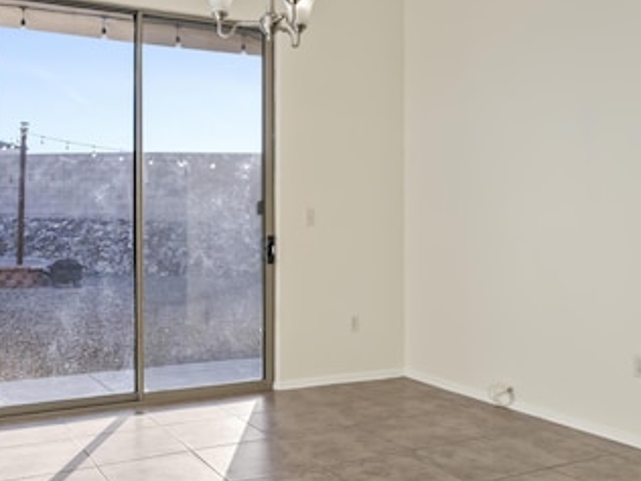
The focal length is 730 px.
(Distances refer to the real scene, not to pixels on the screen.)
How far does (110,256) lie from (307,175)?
55.2 inches

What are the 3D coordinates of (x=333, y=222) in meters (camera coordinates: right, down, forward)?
(0.08, -0.12, 4.98)

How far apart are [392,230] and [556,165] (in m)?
1.36

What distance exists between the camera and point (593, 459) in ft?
11.7

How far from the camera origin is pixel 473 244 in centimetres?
471

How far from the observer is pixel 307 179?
486 centimetres

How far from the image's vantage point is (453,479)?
10.6 feet

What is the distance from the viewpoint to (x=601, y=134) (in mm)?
3925

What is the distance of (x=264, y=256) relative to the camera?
4798mm

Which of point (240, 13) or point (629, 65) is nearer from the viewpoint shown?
point (629, 65)

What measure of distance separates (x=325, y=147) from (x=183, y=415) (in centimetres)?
197

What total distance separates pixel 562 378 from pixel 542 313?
0.37 meters

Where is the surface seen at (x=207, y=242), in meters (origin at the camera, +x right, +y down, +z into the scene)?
(-0.72, 0.01, 4.60)

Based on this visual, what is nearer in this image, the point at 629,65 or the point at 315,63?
the point at 629,65

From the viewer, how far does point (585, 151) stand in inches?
158

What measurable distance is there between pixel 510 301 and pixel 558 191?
28.5 inches

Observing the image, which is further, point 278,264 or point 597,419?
point 278,264

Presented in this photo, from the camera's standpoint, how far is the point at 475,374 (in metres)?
4.72

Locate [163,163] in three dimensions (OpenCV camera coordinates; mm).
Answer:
(-966, -472, 4410)

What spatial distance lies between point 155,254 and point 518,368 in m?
2.25

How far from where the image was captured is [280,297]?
15.7 ft
